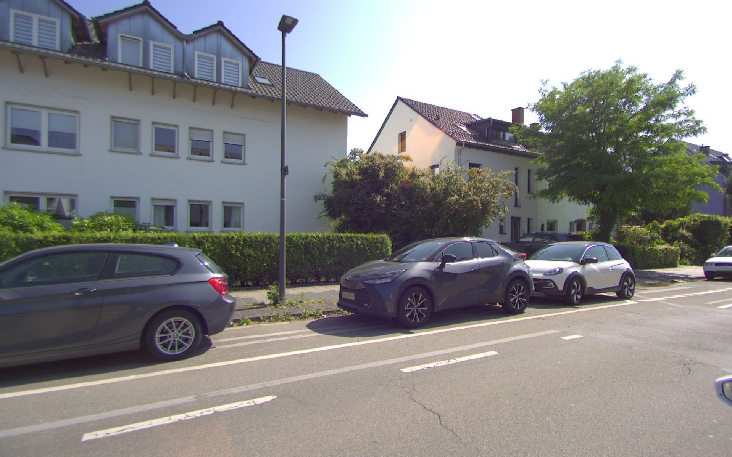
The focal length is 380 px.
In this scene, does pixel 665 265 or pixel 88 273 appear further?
pixel 665 265

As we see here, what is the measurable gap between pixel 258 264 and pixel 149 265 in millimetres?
5664

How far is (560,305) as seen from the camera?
7578 mm

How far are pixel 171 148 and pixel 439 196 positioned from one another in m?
10.4

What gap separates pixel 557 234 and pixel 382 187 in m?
9.24

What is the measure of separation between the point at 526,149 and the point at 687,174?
27.1 feet

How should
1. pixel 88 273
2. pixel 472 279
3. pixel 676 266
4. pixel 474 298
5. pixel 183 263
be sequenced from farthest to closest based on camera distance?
pixel 676 266
pixel 474 298
pixel 472 279
pixel 183 263
pixel 88 273

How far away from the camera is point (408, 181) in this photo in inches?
600

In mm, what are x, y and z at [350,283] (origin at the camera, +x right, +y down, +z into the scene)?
(-280, 934, 6607)

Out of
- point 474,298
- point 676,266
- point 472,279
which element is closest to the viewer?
point 472,279

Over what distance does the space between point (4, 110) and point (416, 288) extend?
47.1ft

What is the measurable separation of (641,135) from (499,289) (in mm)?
16743

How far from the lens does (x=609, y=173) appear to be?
17.2 meters

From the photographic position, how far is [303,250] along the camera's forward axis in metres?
10.9

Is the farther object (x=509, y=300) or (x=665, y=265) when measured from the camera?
(x=665, y=265)

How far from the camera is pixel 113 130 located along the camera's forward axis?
13572mm

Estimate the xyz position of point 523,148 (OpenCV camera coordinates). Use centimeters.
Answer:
(992, -487, 2362)

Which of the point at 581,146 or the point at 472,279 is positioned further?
the point at 581,146

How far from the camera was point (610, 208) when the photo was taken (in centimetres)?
2012

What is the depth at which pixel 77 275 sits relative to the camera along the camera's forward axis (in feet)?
14.0

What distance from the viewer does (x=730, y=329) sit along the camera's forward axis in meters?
5.74

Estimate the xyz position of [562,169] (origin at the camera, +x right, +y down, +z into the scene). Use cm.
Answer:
(1019, -294, 1941)

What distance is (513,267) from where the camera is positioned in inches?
320
